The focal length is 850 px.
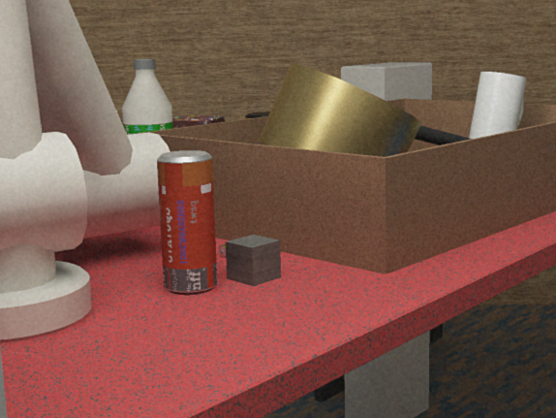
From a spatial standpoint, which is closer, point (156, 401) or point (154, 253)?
point (156, 401)

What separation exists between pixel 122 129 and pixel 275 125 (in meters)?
0.287

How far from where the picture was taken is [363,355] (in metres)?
0.714

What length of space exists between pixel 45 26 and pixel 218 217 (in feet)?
1.121

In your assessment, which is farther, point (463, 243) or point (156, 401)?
point (463, 243)

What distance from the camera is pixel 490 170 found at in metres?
1.003

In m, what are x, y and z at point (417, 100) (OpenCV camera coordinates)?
(0.248, -0.193, 1.517)

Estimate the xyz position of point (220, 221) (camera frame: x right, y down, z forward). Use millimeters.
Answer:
(-70, 15, 1035)

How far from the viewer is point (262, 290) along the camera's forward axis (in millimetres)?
830

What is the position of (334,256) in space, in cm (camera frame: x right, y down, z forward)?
(6.1, 5.1, 91.7)

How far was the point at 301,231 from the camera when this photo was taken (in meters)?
0.944

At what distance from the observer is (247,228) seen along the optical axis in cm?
100.4

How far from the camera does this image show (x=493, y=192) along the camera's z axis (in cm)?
101.4

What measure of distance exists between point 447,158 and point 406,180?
78mm

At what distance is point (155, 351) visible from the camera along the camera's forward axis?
2.225 feet

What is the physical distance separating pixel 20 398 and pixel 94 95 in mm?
352

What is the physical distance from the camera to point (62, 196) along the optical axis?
72.4cm

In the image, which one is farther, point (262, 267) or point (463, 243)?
point (463, 243)

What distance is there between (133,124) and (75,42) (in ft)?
1.126

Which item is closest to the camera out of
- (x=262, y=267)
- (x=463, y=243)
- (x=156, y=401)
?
(x=156, y=401)

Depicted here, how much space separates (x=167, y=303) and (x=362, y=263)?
0.216 m

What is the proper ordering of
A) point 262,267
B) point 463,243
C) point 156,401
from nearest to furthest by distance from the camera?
point 156,401
point 262,267
point 463,243

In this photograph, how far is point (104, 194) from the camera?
893 mm
